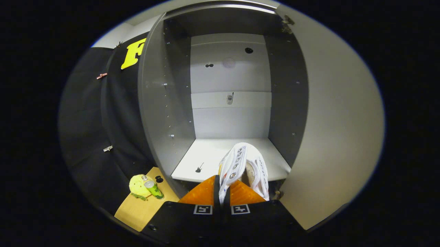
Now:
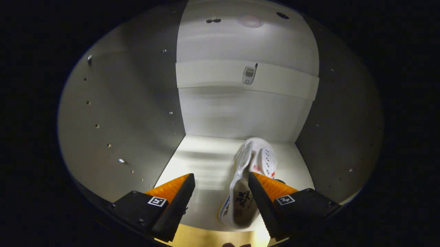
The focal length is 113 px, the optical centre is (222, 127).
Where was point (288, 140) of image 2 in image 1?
[262, 136]
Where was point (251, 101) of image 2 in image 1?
[232, 114]
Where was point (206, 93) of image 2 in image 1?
[208, 111]
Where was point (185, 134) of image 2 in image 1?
[195, 138]
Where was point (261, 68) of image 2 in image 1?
[236, 94]
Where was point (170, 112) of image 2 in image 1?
[189, 121]
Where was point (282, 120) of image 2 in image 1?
[253, 123]
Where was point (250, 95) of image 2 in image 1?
[231, 110]
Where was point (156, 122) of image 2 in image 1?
[183, 124]
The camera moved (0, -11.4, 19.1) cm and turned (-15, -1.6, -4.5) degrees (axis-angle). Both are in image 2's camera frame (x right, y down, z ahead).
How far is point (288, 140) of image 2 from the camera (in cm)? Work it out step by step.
Same point in image 1: (262, 136)
Lens distortion: too large to triangulate
Depth by eye ≈ 30.2 cm
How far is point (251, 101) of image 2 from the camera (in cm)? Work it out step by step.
Same point in image 1: (232, 114)
Lens distortion: too large to triangulate
Depth by eye ≈ 24.6 cm
